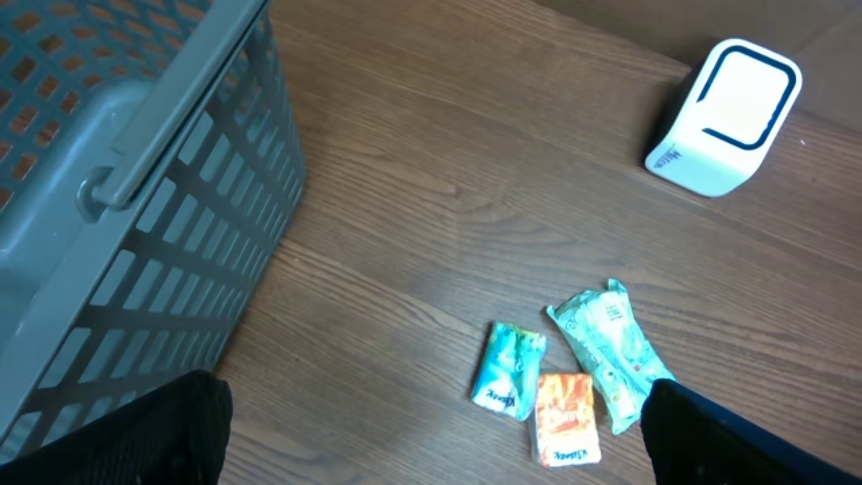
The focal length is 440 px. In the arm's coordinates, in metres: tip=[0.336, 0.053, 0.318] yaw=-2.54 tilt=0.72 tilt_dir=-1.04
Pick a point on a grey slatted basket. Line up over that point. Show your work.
Grey slatted basket: pixel (154, 167)
Spot straight below the gripper: (407, 369)
Offset right in the image ≈ -0.100 m
Offset up in the image ≈ 0.077 m
Image right, in the arm's axes = (cos(yaw), sin(yaw)) = (cos(-2.54), sin(-2.54)) = (-0.824, -0.566)
Image up, in the arm's axes = (-sin(yaw), cos(yaw)) = (0.566, -0.824)
Move = offset right × image right + offset up × image up = -0.100 × (-0.824, -0.566) + 0.077 × (0.566, -0.824) = (0.126, -0.007) m
Goal = tip + move = (0.336, 0.053) + (0.126, -0.007) = (0.462, 0.046) m
Length of the move = √(0.126² + (-0.007)²) = 0.126 m
Lined up already (within 0.02 m)? 0.126 ≥ 0.02, so no
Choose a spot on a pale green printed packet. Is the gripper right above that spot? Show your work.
Pale green printed packet: pixel (594, 318)
Spot straight below the gripper: (407, 369)
Offset right in the image ≈ 0.172 m
Offset up in the image ≈ 0.048 m
Image right, in the arm's axes = (cos(yaw), sin(yaw)) = (cos(-2.54), sin(-2.54)) = (-0.824, -0.566)
Image up, in the arm's axes = (-sin(yaw), cos(yaw)) = (0.566, -0.824)
Move = offset right × image right + offset up × image up = 0.172 × (-0.824, -0.566) + 0.048 × (0.566, -0.824) = (-0.115, -0.137) m
Goal = tip + move = (0.336, 0.053) + (-0.115, -0.137) = (0.221, -0.084) m
Length of the move = √((-0.115)² + (-0.137)²) = 0.179 m
Lined up (within 0.02 m)? 0.179 ≥ 0.02, so no
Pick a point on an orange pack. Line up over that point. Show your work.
Orange pack: pixel (567, 435)
Spot straight below the gripper: (407, 369)
Offset right in the image ≈ 0.138 m
Offset up in the image ≈ -0.053 m
Image right, in the arm's axes = (cos(yaw), sin(yaw)) = (cos(-2.54), sin(-2.54)) = (-0.824, -0.566)
Image up, in the arm's axes = (-sin(yaw), cos(yaw)) = (0.566, -0.824)
Move = offset right × image right + offset up × image up = 0.138 × (-0.824, -0.566) + (-0.053) × (0.566, -0.824) = (-0.144, -0.034) m
Goal = tip + move = (0.336, 0.053) + (-0.144, -0.034) = (0.192, 0.019) m
Length of the move = √((-0.144)² + (-0.034)²) = 0.148 m
Lined up already (within 0.02 m)? 0.148 ≥ 0.02, so no
